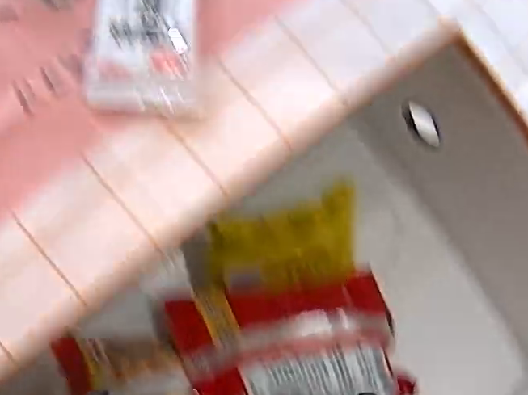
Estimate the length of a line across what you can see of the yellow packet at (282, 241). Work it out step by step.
Actual size ~ 8.5 cm
Edge pixels: (207, 256), (354, 227)
Size in pixels = sqrt((354 - 207)**2 + (256 - 227)**2) = 150 px
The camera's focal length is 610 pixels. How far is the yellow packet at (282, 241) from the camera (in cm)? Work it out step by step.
Depth = focal length * actual size / size in pixels = 610 * 8.5 / 150 = 34.6 cm
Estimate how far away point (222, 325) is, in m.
0.303
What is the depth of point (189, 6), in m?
0.329
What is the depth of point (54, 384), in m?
0.306
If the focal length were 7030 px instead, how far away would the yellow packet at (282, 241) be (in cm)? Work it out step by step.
Depth = focal length * actual size / size in pixels = 7030 * 8.5 / 150 = 398.4 cm
